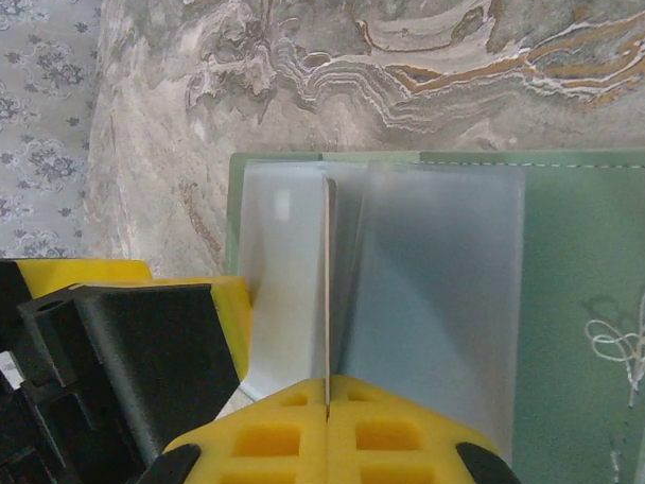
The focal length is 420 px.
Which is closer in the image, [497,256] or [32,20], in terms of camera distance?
[497,256]

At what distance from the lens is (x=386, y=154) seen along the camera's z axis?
0.420 feet

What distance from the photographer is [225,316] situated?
13.4 centimetres

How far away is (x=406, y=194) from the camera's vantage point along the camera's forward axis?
0.113 meters

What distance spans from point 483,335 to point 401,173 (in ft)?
0.157

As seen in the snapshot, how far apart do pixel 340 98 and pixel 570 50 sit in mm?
75

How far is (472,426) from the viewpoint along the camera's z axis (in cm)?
9.8

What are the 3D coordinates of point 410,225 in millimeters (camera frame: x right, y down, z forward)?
(24, -4, 112)

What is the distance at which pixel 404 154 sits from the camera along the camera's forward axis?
12.2cm

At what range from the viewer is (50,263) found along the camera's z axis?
0.659 feet

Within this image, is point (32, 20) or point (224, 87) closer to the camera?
point (224, 87)

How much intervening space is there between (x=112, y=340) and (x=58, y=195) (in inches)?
20.08

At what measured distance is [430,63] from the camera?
11.7cm

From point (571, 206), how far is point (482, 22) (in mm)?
53

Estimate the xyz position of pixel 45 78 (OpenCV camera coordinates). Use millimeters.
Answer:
(-334, -197, 494)

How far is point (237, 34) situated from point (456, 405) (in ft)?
0.645

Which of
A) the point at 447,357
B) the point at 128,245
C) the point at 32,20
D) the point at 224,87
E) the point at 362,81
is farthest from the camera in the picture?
the point at 32,20

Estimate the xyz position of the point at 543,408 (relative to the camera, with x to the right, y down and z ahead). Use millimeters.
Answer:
(48, 36, 89)

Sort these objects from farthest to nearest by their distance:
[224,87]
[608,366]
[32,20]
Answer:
1. [32,20]
2. [224,87]
3. [608,366]

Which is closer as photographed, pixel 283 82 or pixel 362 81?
pixel 362 81

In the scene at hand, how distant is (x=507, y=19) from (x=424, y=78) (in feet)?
0.082

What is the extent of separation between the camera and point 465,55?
108 mm

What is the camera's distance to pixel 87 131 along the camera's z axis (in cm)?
53.3
